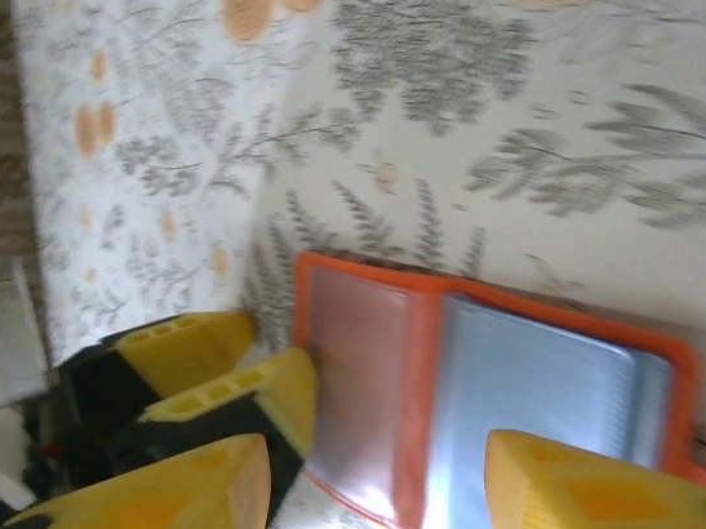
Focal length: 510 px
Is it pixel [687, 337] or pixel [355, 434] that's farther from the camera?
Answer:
The farther one is pixel [355, 434].
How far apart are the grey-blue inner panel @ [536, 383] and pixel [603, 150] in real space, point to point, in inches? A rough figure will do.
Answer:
Roughly 3 inches.
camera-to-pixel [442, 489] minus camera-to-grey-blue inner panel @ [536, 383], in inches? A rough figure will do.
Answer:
Around 1 inch, I think.
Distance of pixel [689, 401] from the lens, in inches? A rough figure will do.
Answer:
The depth is 5 inches.
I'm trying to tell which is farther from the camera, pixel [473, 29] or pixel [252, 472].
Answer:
The more distant is pixel [473, 29].
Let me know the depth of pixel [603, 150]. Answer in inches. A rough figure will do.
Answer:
The depth is 5 inches.
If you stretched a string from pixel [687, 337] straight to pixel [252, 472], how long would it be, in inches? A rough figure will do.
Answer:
4 inches
